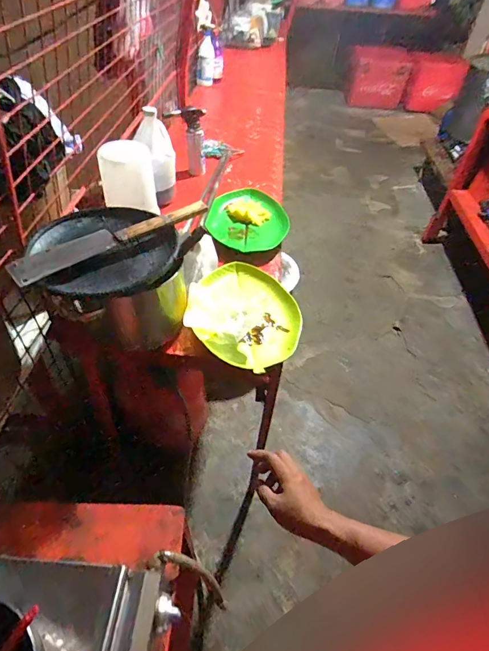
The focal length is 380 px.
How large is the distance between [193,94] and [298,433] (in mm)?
1915

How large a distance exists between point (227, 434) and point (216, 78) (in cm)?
214.4

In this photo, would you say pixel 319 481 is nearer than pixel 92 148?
No

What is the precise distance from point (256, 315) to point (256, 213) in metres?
0.50

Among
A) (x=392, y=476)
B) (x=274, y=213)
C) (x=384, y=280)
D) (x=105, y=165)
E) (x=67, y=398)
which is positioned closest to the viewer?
(x=105, y=165)

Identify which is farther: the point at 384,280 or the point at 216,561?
the point at 384,280

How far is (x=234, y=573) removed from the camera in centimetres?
131.5

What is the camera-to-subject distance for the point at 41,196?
802mm

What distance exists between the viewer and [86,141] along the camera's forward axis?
1.02 m

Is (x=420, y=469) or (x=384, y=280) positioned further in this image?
(x=384, y=280)

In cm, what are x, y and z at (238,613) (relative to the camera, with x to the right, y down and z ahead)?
(-1.9, 94.5, 125.7)

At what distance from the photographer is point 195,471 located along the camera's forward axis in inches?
55.12

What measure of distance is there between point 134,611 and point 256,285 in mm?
729

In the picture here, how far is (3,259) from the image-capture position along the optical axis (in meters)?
0.72

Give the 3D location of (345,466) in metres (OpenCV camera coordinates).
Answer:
(0.424, 0.587, 1.583)

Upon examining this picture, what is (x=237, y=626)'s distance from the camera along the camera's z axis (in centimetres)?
123.9

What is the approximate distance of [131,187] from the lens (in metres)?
1.05

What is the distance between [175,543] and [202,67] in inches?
96.94

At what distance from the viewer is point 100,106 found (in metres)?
1.01

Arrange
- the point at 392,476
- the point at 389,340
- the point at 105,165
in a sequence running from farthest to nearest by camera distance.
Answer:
the point at 389,340, the point at 392,476, the point at 105,165

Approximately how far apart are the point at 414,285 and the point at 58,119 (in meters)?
2.21

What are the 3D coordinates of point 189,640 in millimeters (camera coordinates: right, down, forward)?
(-169, 974, 1188)

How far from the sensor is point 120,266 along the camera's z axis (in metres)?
0.77
